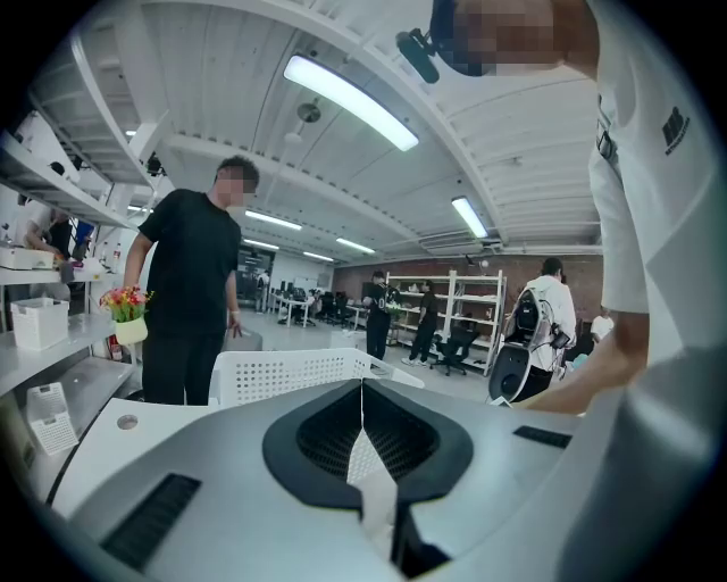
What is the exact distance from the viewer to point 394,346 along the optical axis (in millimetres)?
4250

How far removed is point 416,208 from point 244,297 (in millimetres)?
5552

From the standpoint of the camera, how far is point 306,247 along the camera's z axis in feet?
16.49

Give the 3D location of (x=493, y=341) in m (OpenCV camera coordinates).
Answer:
(2.557, 0.961, 2.841)

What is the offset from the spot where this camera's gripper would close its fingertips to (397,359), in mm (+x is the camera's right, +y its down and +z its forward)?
(669, 1297, 3182)

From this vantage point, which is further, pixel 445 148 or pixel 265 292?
pixel 265 292

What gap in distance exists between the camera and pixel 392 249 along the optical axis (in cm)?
489.9

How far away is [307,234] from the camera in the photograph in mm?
4743

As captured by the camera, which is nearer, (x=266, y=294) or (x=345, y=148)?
(x=345, y=148)

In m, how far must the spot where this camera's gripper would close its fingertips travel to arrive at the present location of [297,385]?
0.40

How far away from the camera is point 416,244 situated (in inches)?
177.81

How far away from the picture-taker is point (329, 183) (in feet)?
8.71

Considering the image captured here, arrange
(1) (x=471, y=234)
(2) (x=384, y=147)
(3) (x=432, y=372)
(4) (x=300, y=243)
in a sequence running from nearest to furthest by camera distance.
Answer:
(2) (x=384, y=147) → (3) (x=432, y=372) → (1) (x=471, y=234) → (4) (x=300, y=243)

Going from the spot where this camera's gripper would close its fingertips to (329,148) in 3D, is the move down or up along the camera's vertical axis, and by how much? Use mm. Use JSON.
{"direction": "up", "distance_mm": 1966}

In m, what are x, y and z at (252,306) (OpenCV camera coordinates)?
(-3.663, 0.453, 5.127)

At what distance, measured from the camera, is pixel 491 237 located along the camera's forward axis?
317.4cm

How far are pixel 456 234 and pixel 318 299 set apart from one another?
13.645 ft

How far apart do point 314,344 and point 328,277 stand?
279.0cm

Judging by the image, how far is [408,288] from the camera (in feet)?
16.20

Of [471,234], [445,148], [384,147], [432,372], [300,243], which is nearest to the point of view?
[445,148]

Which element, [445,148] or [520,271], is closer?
[445,148]

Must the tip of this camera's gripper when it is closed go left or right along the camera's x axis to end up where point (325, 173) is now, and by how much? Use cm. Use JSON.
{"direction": "left", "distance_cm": 61.2}

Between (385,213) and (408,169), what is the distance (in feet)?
4.51

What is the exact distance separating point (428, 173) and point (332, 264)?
4.20 meters

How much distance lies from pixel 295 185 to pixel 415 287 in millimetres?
3825

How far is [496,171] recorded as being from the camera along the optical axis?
163.8 centimetres

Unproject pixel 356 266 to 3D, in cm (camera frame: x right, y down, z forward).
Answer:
(-23.0, -83.9, 545.2)
